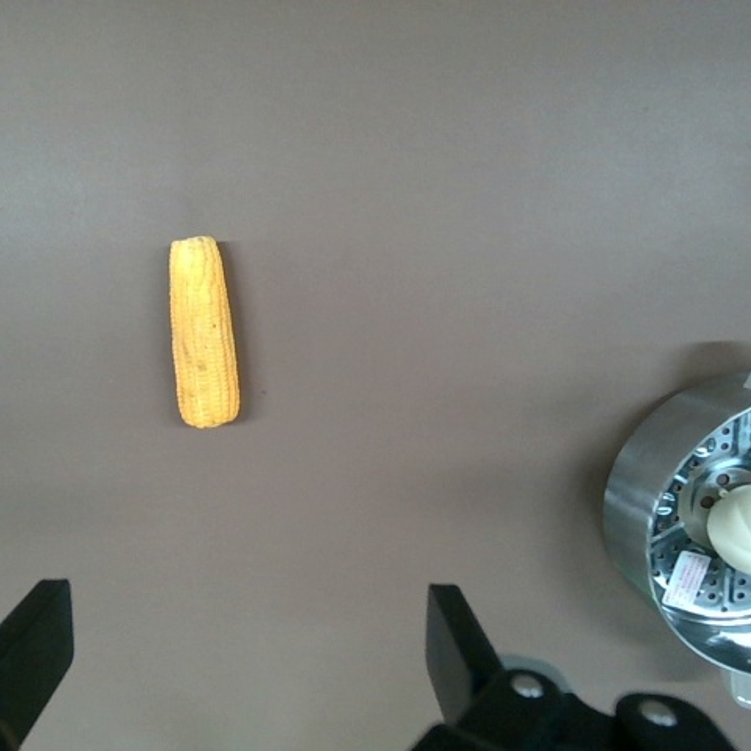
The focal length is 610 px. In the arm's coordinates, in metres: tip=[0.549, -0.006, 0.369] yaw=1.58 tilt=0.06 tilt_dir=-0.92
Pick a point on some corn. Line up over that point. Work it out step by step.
Corn: pixel (199, 296)
Going straight down, the gripper lands at: (299, 382)
Error right in the image ≈ -0.074 m
Error up in the image ≈ 0.075 m
Image right, in the arm's axes = (cos(yaw), sin(yaw)) = (cos(1.58), sin(1.58)) = (-0.009, 1.000)
Image up, in the arm's axes = (-sin(yaw), cos(yaw)) = (-1.000, -0.009)
Move = error right × image right + error up × image up = -0.074 × (-0.009, 1.000) + 0.075 × (-1.000, -0.009) = (-0.074, -0.075) m
Target = tip + move = (0.549, -0.006) + (-0.074, -0.075) = (0.475, -0.081) m
Distance to move = √((-0.074)² + (-0.075)²) = 0.105 m
Lined up before moving (within 0.02 m)? 0.105 ≥ 0.02, so no
